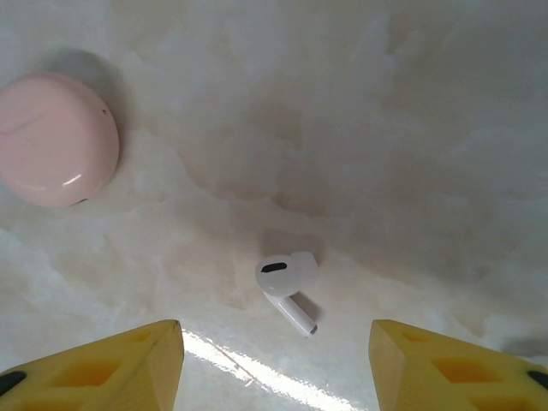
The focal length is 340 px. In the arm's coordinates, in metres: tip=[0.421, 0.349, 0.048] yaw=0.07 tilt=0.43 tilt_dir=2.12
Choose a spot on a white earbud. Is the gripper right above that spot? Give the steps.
White earbud: at (282, 274)
Where the gripper would land: (292, 301)
Error right in the picture ≈ -0.002 m
Error up in the picture ≈ 0.011 m
Picture right, in the arm's axes = (cos(yaw), sin(yaw)) = (cos(0.07), sin(0.07)) = (0.998, 0.070)
Picture up, in the arm's axes = (-sin(yaw), cos(yaw)) = (-0.070, 0.998)
Move = error right × picture right + error up × picture up = -0.002 × (0.998, 0.070) + 0.011 × (-0.070, 0.998) = (-0.003, 0.011) m
Target = tip + move = (0.421, 0.349) + (-0.003, 0.011) = (0.418, 0.360) m
Length of the move = √((-0.003)² + 0.011²) = 0.011 m
Lined up (within 0.02 m)? 0.011 < 0.02, so yes
